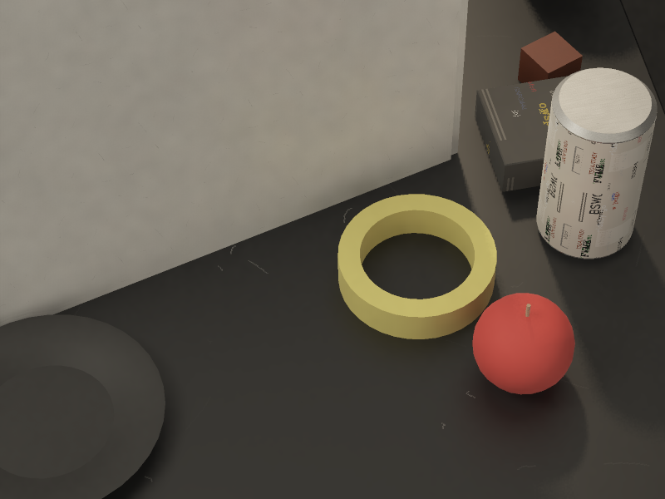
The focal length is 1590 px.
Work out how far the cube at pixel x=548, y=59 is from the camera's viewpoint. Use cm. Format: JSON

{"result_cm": 115.0}

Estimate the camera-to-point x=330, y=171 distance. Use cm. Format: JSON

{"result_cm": 107.8}

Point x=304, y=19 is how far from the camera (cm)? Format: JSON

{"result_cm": 96.2}

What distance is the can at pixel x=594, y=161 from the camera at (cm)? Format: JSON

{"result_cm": 99.4}

